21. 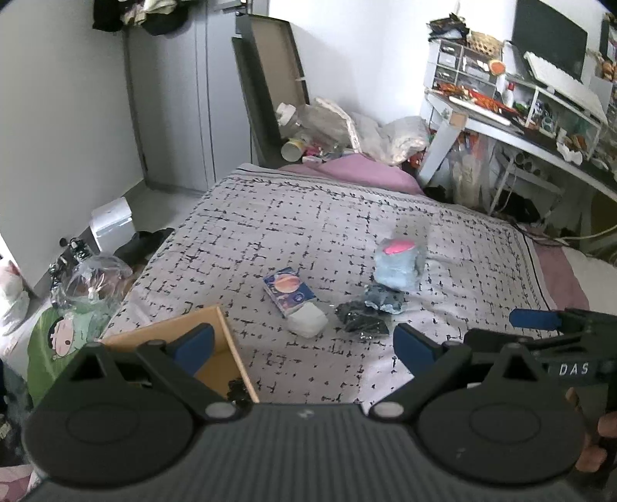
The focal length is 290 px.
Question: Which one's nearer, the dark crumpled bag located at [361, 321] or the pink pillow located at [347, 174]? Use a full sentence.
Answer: Between the dark crumpled bag located at [361, 321] and the pink pillow located at [347, 174], the one more in the foreground is the dark crumpled bag.

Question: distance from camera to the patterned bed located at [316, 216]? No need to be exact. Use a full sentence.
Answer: The image puts the patterned bed located at [316, 216] at a depth of 559 mm.

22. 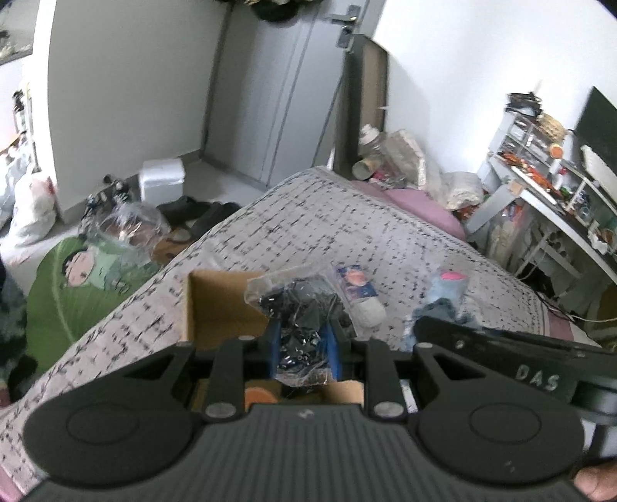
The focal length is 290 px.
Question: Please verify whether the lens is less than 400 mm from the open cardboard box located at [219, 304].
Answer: Yes

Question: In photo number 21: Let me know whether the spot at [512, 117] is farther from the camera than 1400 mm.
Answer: No

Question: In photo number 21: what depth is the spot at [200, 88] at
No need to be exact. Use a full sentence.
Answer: Along the camera's viewing axis, the spot at [200, 88] is 1057 mm out.

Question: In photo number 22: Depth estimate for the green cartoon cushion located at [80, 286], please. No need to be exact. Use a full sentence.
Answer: The range from the camera to the green cartoon cushion located at [80, 286] is 773 mm.

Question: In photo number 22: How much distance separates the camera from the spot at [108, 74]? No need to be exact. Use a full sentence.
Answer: Relative to the camera, the spot at [108, 74] sits at a depth of 757 mm.

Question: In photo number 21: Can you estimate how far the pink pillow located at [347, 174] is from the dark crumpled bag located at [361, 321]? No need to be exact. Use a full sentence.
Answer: A string stretched from the dark crumpled bag located at [361, 321] to the pink pillow located at [347, 174] would measure 462 mm.

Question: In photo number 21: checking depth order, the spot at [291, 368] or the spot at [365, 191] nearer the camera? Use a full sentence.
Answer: Of the spot at [291, 368] and the spot at [365, 191], the camera is closer to the spot at [291, 368].

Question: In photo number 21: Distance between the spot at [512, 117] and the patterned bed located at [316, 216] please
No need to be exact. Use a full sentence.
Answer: The distance of the spot at [512, 117] from the patterned bed located at [316, 216] is about 750 mm.

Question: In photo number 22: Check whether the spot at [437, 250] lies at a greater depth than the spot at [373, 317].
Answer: Yes

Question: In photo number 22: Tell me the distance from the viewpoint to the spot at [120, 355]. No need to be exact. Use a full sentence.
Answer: Measured from the camera, the spot at [120, 355] is 276 mm away.

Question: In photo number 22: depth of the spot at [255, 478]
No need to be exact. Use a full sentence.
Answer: The image puts the spot at [255, 478] at a depth of 40 mm.

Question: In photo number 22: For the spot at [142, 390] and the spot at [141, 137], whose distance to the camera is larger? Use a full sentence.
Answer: Of the spot at [142, 390] and the spot at [141, 137], the one farther from the camera is the spot at [141, 137].

